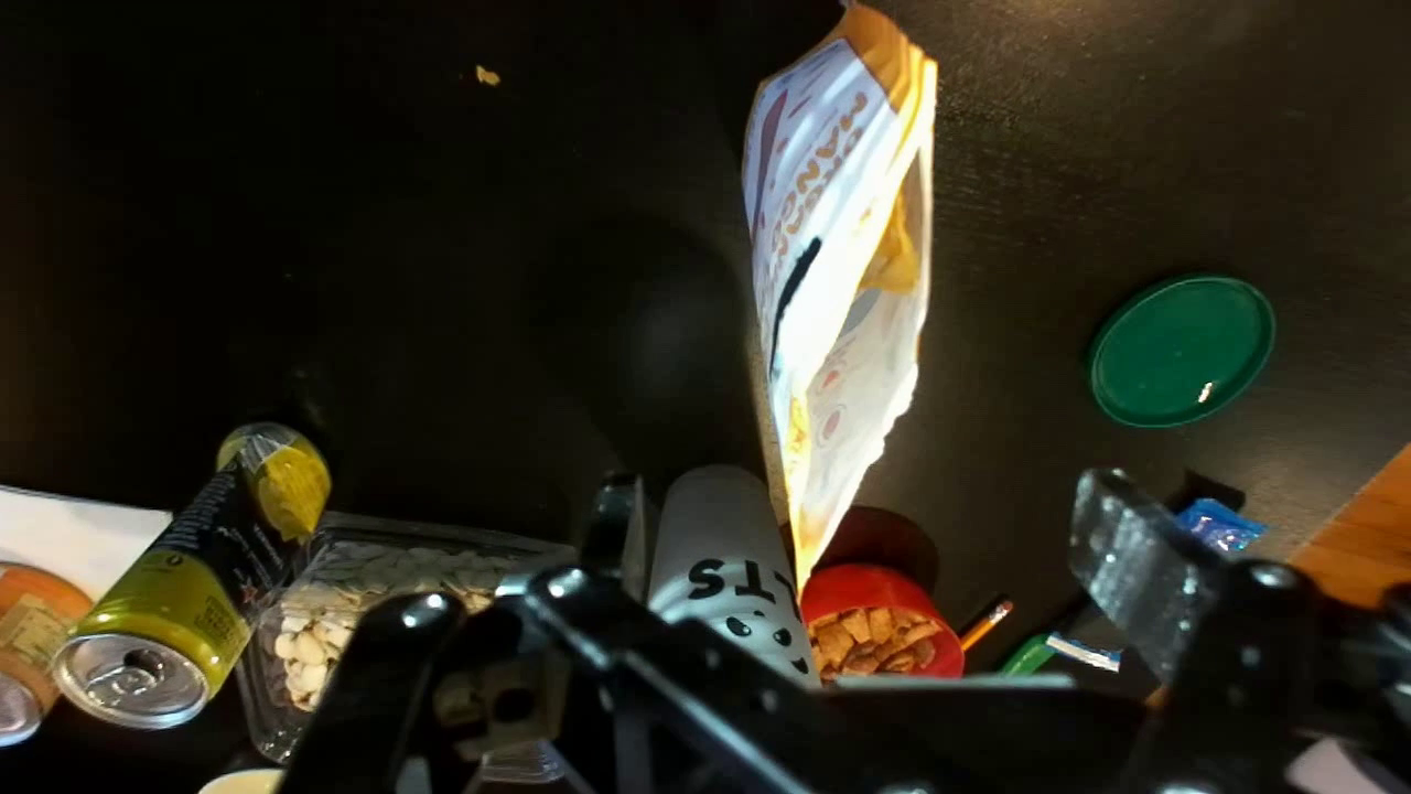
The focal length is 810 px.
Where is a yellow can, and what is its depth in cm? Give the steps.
Position in the image: (149, 654)
Endpoints: (153, 542), (252, 621)
Size in pixels = √((252 - 153)² + (621 - 542)²) = 127 px
True size ≈ 5.1 cm
Depth = focal length · true size / size in pixels = 810 · 5.1 / 127 = 32.5 cm
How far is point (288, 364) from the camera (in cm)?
40.8
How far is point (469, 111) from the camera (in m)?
0.338
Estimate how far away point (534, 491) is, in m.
0.458
